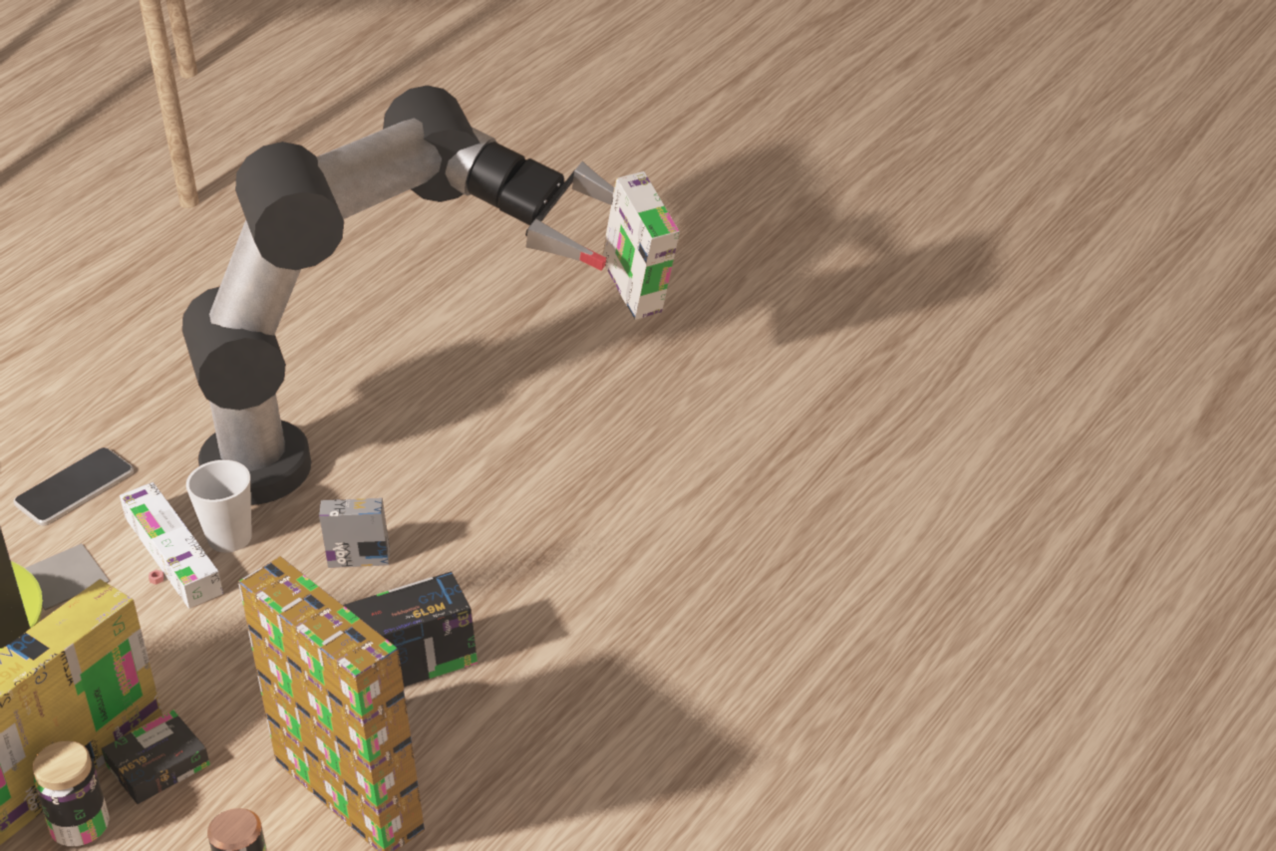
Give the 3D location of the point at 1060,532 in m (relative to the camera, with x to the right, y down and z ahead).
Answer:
(0.506, 0.128, 2.658)

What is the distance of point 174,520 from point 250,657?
0.751 ft

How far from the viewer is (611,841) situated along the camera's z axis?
2.317 metres

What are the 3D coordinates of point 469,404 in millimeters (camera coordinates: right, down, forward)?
(-220, -28, 2888)

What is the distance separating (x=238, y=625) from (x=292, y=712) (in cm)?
30.4

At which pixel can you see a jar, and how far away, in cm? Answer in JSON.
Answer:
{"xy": [70, 793], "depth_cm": 228.2}

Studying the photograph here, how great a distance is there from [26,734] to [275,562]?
0.325m

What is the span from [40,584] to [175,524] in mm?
174

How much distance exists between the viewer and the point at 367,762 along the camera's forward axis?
221.9 cm

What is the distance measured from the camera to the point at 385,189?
2.679m

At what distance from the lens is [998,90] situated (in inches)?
135.45

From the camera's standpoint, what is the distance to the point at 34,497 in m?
2.762

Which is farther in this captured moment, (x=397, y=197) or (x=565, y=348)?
(x=397, y=197)

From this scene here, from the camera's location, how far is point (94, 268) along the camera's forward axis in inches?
124.23

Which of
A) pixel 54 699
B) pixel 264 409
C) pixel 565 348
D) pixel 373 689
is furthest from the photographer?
pixel 565 348

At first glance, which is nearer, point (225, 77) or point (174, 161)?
point (174, 161)

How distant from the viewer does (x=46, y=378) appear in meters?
2.963

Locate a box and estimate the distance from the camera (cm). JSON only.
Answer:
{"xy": [156, 756], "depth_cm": 239.3}

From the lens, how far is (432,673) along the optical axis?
8.212 feet
